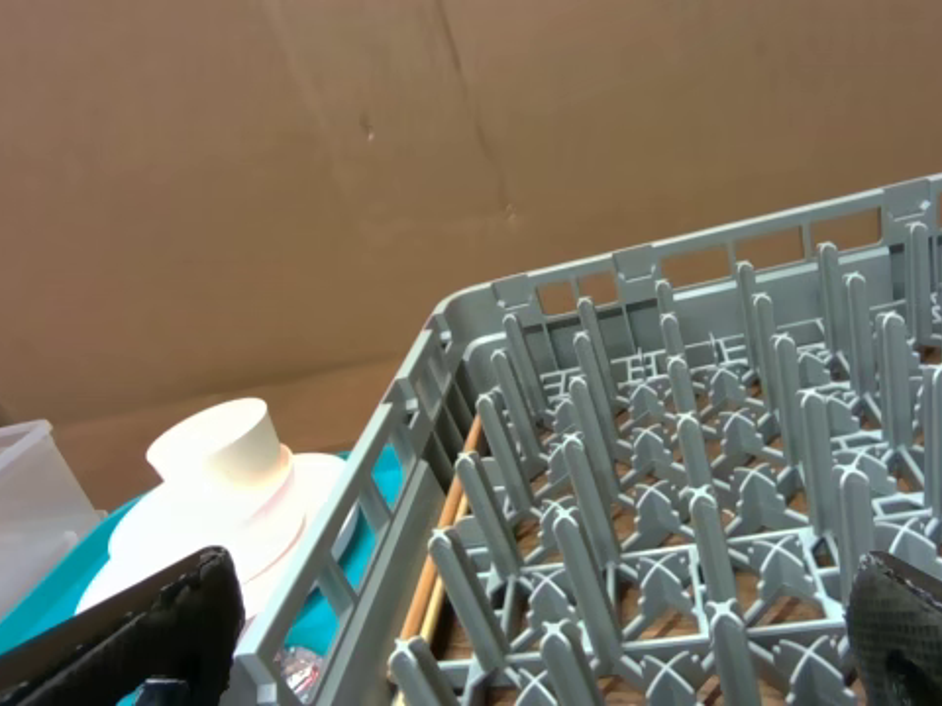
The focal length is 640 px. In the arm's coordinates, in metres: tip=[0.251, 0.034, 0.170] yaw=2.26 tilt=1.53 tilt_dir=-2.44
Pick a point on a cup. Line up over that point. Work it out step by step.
Cup: pixel (214, 461)
Spot straight below the gripper: below the picture
Error right in the picture ≈ -0.234 m
Error up in the picture ≈ 0.240 m
Picture right, in the arm's axes = (cos(yaw), sin(yaw)) = (cos(2.26), sin(2.26)) = (-0.636, 0.772)
Picture up, in the arm's axes = (-sin(yaw), cos(yaw)) = (-0.772, -0.636)
Move = error right × picture right + error up × picture up = -0.234 × (-0.636, 0.772) + 0.240 × (-0.772, -0.636) = (-0.036, -0.333) m
New position = tip + move = (0.251, 0.034) + (-0.036, -0.333) = (0.215, -0.299) m
Distance to move = √((-0.036)² + (-0.333)²) = 0.335 m
Lined up before moving (within 0.02 m)? 0.335 ≥ 0.02, so no
